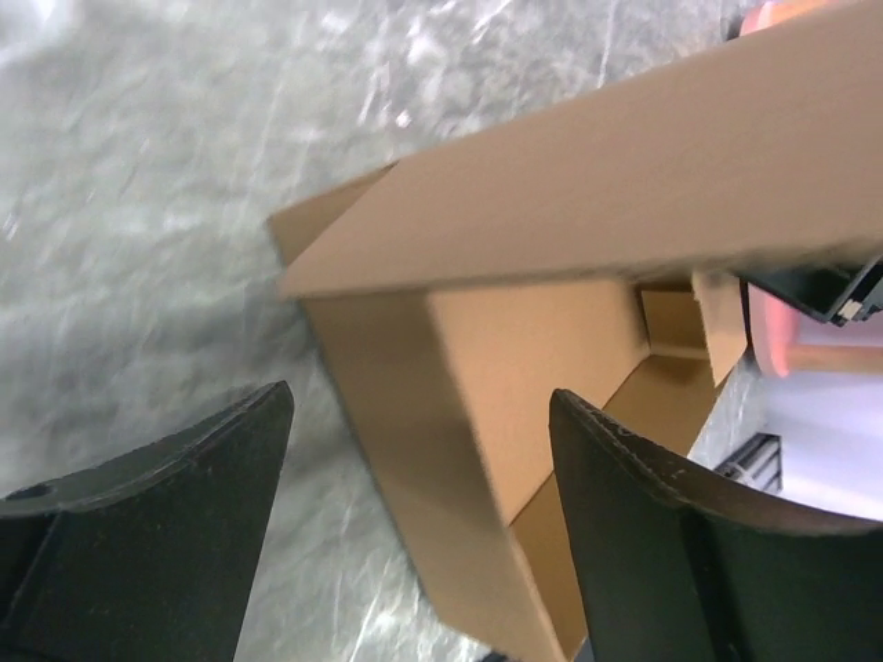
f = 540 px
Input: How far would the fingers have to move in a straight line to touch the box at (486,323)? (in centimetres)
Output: 11.5
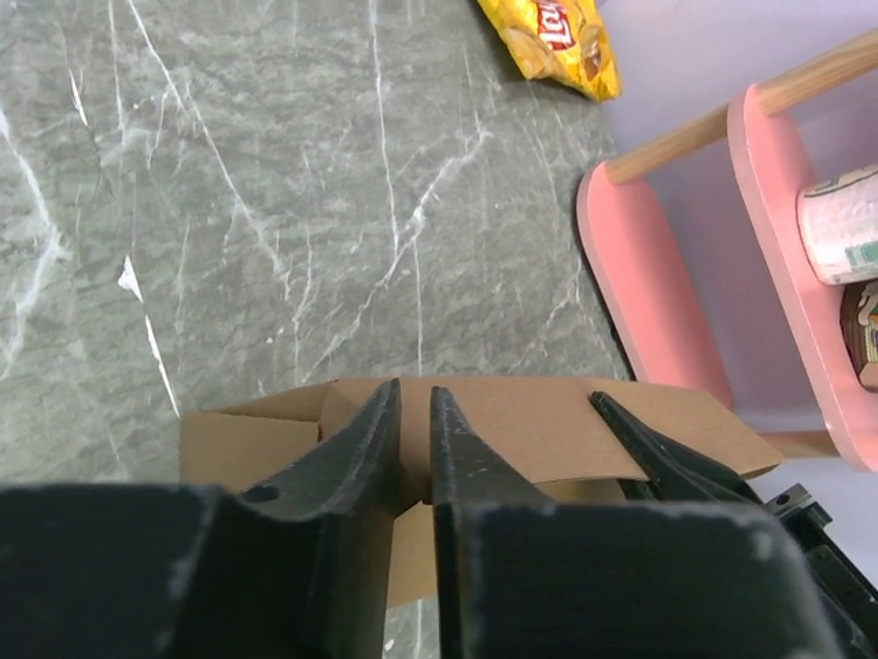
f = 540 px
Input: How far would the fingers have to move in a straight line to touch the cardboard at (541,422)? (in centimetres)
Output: 6.9
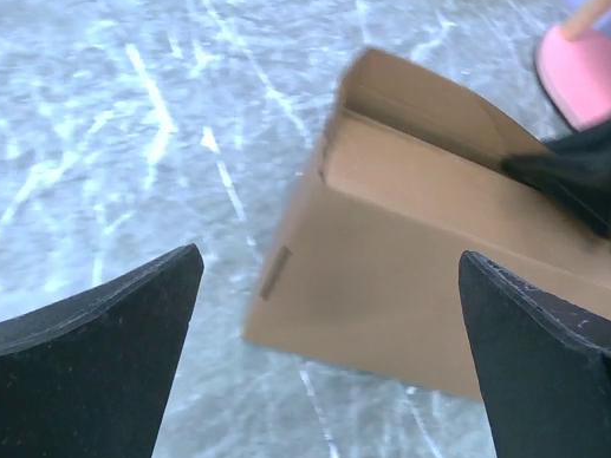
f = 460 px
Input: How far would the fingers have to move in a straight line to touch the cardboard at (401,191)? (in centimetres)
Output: 10.8
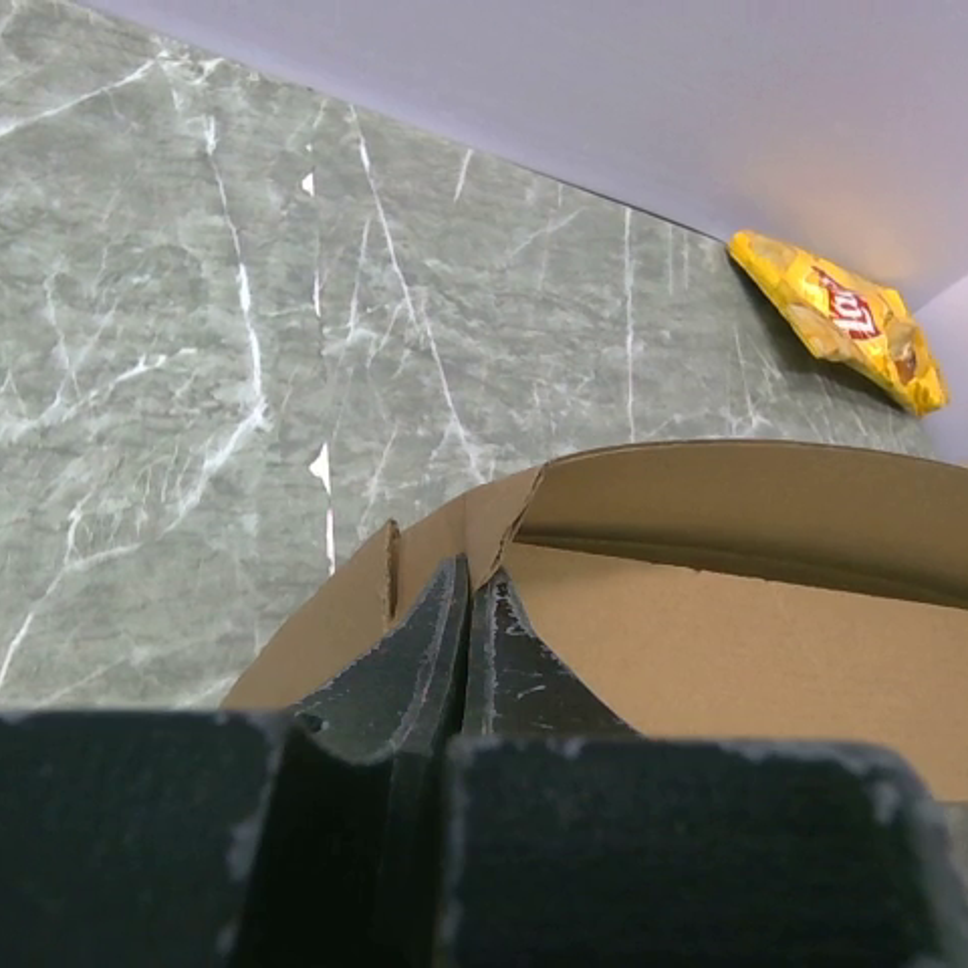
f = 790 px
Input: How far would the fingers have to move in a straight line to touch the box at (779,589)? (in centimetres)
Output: 11.8
